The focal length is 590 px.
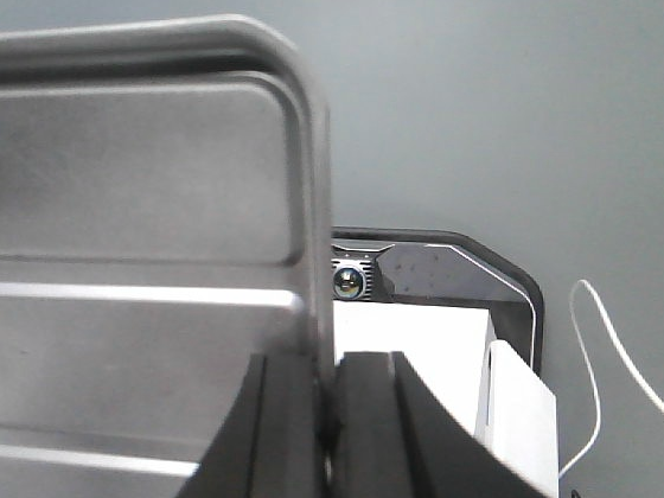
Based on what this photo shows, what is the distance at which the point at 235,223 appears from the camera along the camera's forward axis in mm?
119

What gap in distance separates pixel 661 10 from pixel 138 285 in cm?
111.3

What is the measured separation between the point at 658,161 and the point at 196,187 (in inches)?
40.32

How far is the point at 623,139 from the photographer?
34.41 inches

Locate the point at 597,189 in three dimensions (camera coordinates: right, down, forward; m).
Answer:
(0.399, -0.091, 0.893)

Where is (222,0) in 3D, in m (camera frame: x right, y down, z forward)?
(-0.233, -0.530, 1.235)

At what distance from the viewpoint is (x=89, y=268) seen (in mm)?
128

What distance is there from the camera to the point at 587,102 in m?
0.87

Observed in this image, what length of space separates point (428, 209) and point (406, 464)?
84.9 cm

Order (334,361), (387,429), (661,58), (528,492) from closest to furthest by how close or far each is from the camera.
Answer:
(528,492), (387,429), (334,361), (661,58)

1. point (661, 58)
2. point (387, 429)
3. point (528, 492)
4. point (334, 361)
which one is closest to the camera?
point (528, 492)

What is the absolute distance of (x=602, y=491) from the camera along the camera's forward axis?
117.3cm

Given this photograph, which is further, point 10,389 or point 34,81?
point 10,389

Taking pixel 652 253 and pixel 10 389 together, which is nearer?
pixel 10 389

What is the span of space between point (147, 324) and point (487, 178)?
0.83m

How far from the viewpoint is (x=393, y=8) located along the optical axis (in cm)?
93.1

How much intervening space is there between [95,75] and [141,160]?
18 millimetres

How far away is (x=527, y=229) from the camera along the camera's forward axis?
1.00 meters

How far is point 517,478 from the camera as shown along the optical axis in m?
0.08

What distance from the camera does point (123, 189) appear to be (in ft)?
0.39

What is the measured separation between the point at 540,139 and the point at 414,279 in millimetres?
280

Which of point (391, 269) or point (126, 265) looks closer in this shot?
point (126, 265)

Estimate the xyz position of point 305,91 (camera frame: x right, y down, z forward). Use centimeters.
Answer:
(-0.5, -3.0, 11.3)
